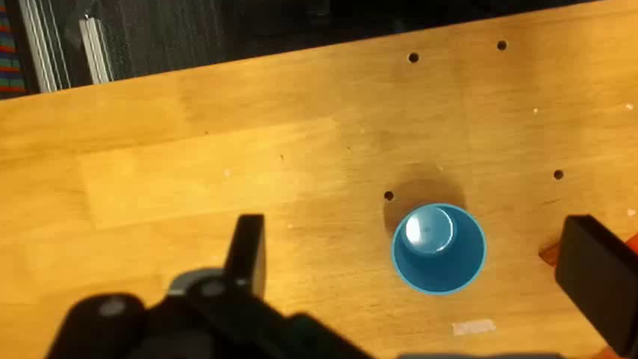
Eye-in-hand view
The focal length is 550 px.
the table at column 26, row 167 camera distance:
582 mm
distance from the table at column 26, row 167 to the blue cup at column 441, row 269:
442 mm
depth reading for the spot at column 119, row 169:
571 mm
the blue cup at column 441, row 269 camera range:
515 mm
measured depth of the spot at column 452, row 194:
535 mm
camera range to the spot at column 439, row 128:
530 mm
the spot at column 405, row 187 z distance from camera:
540 mm
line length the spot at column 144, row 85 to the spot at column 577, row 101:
420 mm
